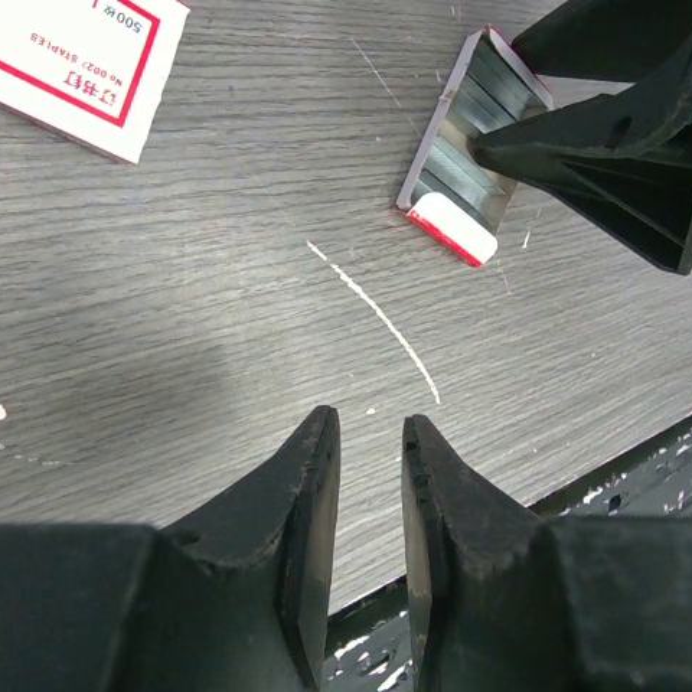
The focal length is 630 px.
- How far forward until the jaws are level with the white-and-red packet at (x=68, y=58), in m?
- Roughly 0.049 meters ahead of the tips.
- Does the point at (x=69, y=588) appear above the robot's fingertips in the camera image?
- No.
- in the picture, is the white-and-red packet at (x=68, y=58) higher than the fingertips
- Yes.
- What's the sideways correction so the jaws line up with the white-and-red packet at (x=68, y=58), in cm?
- Roughly 6.3 centimeters left.
